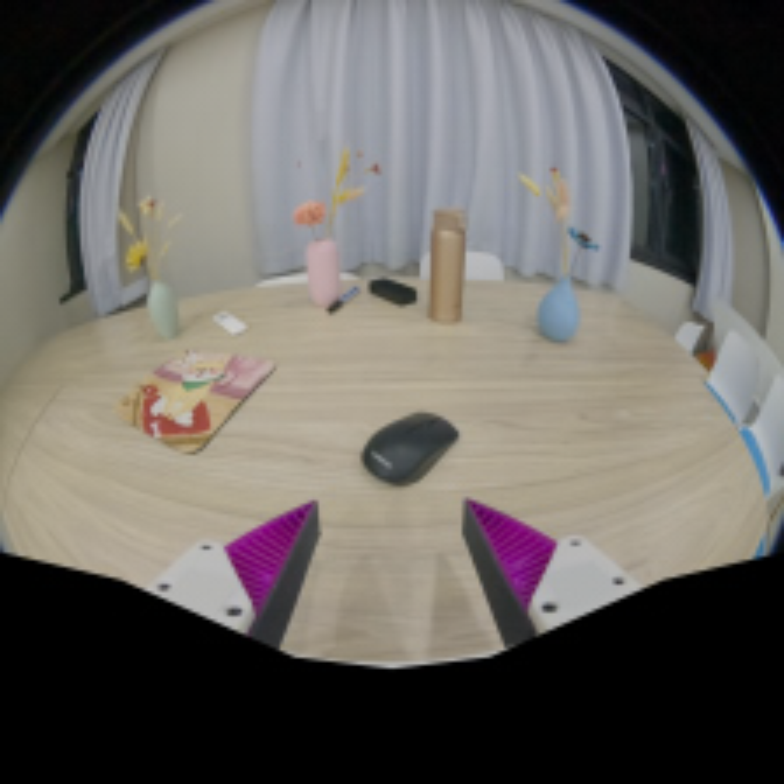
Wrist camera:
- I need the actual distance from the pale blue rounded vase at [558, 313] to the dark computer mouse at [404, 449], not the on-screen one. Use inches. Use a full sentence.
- As the crow flies, the pale blue rounded vase at [558, 313] to the dark computer mouse at [404, 449] is 15.8in.
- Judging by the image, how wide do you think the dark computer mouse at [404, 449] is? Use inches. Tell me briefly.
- In reality, the dark computer mouse at [404, 449] is 2.1in wide.
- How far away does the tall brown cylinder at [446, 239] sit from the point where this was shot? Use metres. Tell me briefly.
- The tall brown cylinder at [446, 239] sits 0.475m from the camera.
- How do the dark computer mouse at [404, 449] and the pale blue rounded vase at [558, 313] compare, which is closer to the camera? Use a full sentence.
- Of the two, the dark computer mouse at [404, 449] and the pale blue rounded vase at [558, 313], the one nearest the camera is the dark computer mouse.
